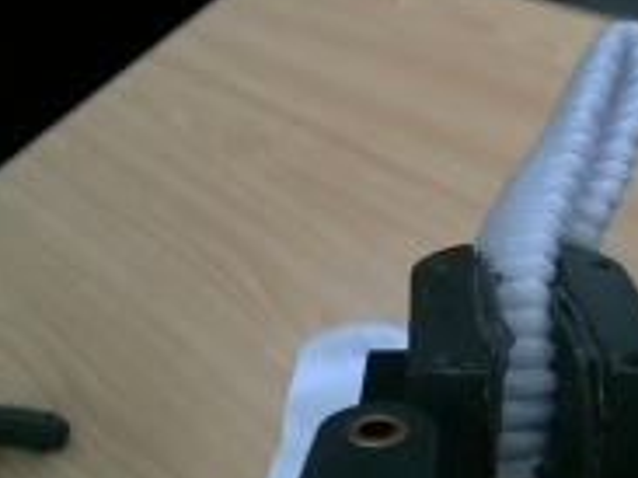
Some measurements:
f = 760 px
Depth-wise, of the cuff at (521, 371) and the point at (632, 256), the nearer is the cuff at (521, 371).
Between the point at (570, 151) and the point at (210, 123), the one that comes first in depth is the point at (570, 151).
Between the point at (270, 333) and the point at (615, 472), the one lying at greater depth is the point at (270, 333).
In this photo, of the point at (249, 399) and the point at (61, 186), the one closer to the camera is the point at (249, 399).
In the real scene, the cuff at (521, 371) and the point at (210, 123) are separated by 474 millimetres, point to point.
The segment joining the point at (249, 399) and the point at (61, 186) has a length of 248 millimetres.
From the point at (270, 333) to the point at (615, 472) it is 341 millimetres.
